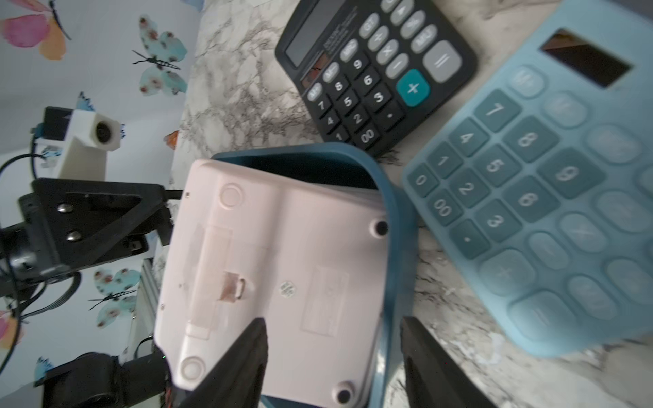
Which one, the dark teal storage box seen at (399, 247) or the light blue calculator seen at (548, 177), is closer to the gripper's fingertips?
The dark teal storage box
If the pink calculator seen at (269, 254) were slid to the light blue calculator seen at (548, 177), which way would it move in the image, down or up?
Up
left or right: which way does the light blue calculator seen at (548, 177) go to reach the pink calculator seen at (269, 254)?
Left
